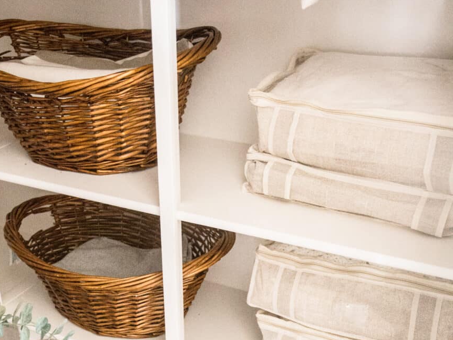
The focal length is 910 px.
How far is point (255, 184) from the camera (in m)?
1.86
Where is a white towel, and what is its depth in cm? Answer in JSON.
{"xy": [75, 64], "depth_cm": 207.3}
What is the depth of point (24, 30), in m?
2.14
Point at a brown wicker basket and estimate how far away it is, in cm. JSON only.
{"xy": [80, 104], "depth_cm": 180.4}
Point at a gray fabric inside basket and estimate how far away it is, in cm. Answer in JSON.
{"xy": [116, 258], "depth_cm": 225.7}
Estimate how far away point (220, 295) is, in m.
2.31
